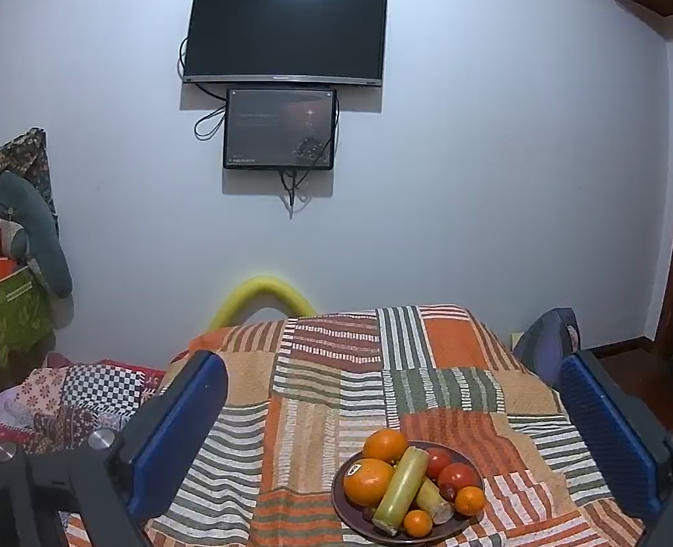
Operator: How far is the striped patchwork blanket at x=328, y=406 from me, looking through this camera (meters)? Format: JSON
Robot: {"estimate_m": 0.66}
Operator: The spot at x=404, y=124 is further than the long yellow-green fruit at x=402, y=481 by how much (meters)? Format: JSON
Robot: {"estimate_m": 1.02}
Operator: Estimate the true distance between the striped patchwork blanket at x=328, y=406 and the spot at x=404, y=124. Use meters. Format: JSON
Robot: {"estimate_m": 1.14}
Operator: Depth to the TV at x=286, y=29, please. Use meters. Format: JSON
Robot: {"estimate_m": 1.23}
